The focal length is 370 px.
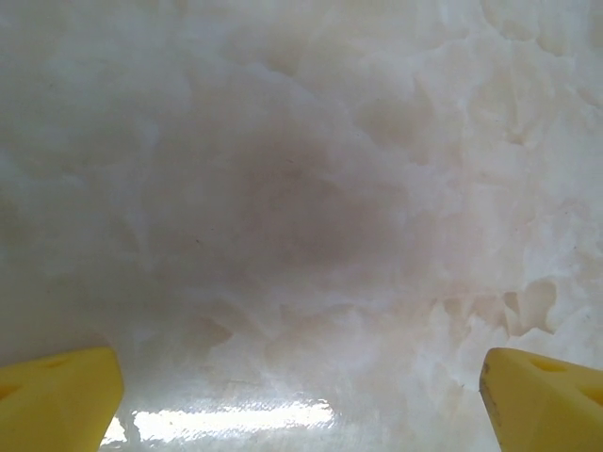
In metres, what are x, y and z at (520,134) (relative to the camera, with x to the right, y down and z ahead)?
(0.096, -0.041, 0.157)

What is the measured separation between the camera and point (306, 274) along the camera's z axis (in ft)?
0.383

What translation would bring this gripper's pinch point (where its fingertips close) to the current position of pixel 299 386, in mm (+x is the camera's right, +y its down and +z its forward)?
(0, 16, 25)

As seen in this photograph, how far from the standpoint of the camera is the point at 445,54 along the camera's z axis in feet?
0.443

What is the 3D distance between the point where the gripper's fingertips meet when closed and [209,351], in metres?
0.027

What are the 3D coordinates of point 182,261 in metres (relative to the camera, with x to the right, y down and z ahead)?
(-0.030, 0.009, 0.100)

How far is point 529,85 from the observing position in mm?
157

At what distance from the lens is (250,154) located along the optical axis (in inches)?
4.16

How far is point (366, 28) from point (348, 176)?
1.91 inches

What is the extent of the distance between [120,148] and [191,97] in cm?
2.3

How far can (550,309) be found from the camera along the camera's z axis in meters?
0.177

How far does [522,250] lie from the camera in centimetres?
16.4

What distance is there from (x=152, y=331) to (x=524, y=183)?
159 millimetres

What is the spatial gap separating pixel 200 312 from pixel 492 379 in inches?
3.02

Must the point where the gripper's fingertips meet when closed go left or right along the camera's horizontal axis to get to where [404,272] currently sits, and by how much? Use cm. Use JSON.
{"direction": "right", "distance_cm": 3.9}

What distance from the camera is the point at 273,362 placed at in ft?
0.373

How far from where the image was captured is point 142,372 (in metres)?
0.097

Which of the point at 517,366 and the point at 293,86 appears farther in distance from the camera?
the point at 293,86

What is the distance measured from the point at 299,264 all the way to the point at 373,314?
3.5 centimetres

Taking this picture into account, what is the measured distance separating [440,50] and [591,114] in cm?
10.3

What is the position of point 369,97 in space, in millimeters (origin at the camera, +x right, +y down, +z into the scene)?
(25, -44, 122)

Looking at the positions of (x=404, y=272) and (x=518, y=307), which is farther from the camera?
(x=518, y=307)

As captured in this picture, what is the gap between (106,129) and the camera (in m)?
0.089

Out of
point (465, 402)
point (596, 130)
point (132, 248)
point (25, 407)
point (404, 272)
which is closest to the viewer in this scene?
point (25, 407)

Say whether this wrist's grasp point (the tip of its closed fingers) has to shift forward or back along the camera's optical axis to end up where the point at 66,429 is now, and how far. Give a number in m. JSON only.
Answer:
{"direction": "back", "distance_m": 0.018}

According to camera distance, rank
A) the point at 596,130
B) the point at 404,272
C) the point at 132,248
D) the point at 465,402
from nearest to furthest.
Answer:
the point at 132,248 < the point at 404,272 < the point at 465,402 < the point at 596,130
